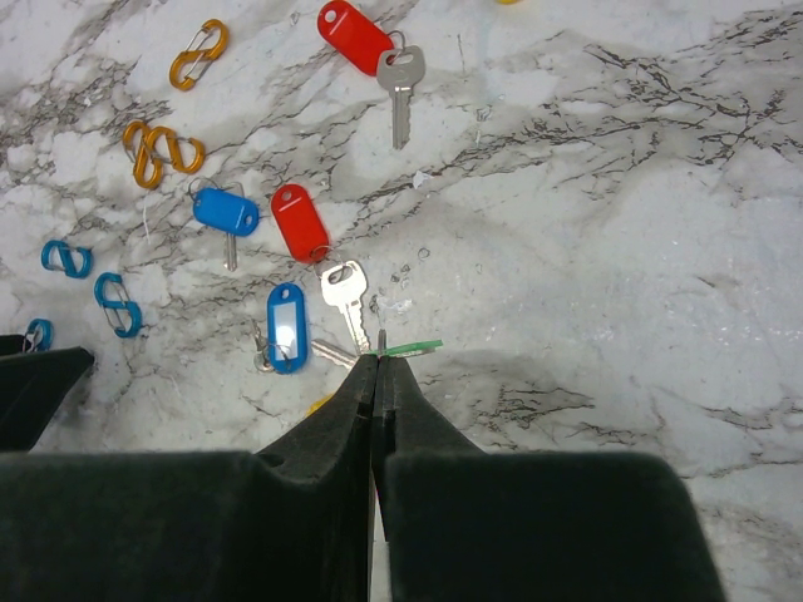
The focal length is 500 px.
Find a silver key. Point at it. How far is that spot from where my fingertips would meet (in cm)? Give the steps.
Where the fingertips would meet: pixel (381, 364), depth ≈ 14.9 cm
Silver key: pixel (399, 75), depth ≈ 25.1 cm
Forward = object depth - fingertip depth = 25.1 - 14.9 = 10.2 cm
Right of the fingertips ≈ 0.5 cm
Down from the fingertips ≈ -13.4 cm
Straight-line distance = √(forward² + right² + down²) = √(10.2² + 0.5² + (-13.4)²) = 16.8 cm
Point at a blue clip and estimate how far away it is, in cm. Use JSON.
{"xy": [123, 304], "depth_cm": 31.3}
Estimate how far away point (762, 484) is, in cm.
17.7
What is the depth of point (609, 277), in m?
0.204
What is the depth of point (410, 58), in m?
0.251
